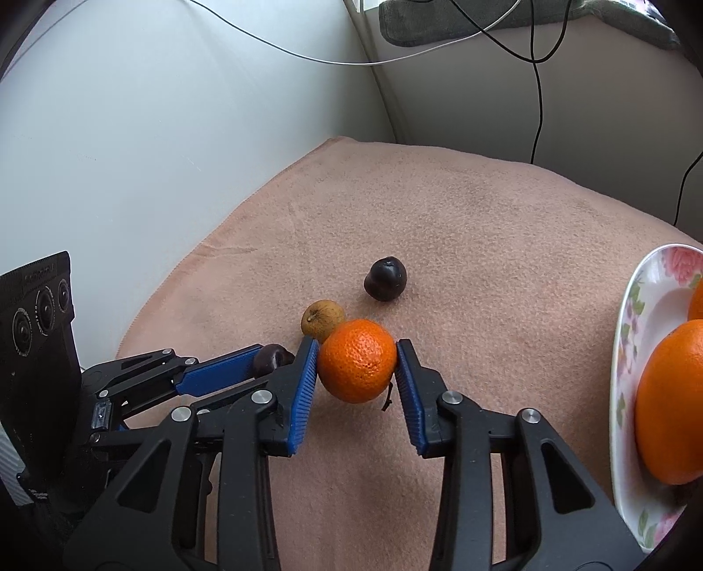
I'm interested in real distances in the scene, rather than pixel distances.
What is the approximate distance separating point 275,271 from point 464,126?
0.346 m

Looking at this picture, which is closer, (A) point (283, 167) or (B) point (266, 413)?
(B) point (266, 413)

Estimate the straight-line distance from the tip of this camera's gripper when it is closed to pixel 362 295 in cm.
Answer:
5.6

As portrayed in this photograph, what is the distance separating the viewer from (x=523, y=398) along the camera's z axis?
0.104 metres

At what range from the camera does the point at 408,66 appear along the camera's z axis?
1.043 ft

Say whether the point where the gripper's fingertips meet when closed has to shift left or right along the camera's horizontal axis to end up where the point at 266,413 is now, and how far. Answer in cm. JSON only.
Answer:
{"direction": "left", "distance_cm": 2.7}

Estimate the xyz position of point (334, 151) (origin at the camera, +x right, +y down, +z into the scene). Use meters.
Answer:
(-0.025, -0.168, 0.332)

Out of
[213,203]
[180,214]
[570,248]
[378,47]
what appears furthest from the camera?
[378,47]

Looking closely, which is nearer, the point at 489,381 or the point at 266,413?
the point at 266,413

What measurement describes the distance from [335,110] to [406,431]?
1.348 ft

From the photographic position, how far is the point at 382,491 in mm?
98

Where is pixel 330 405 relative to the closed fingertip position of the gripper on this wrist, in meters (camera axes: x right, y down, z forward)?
(-0.014, 0.034, 0.008)

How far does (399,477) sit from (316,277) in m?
0.147

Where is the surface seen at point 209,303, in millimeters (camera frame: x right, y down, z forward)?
(-135, 24, 228)

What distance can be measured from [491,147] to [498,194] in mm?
215

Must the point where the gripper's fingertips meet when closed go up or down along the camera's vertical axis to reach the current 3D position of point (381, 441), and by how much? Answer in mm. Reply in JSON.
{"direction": "down", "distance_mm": 45}

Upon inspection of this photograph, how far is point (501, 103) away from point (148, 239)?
470 mm

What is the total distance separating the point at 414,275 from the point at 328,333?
67 millimetres

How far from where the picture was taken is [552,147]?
257mm

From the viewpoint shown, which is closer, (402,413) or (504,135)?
(402,413)

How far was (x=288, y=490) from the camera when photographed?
109 millimetres

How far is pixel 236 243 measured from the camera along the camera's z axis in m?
0.274

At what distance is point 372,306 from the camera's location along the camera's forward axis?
17.1 centimetres

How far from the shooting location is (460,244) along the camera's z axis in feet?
0.569

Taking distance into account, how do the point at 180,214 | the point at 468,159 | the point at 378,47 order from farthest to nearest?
the point at 378,47, the point at 180,214, the point at 468,159

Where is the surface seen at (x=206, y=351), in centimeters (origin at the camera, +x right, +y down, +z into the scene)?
(-12.0, 6.0, 19.2)

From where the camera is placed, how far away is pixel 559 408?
0.092m
